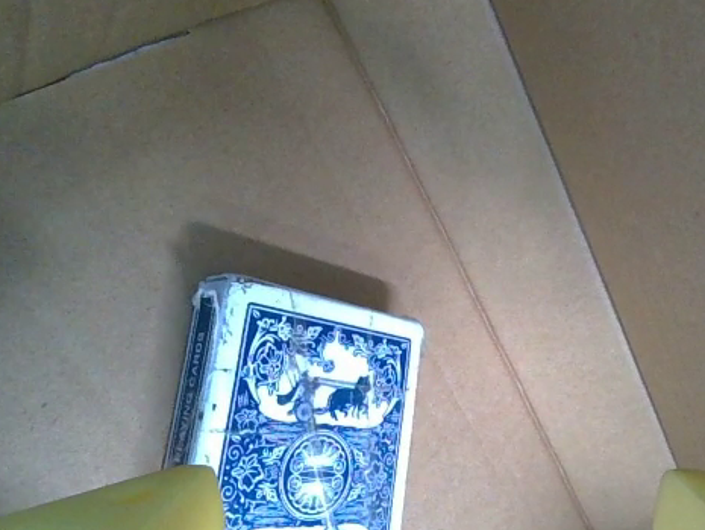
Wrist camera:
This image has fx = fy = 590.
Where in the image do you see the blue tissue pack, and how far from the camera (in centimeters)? I can't see the blue tissue pack here.
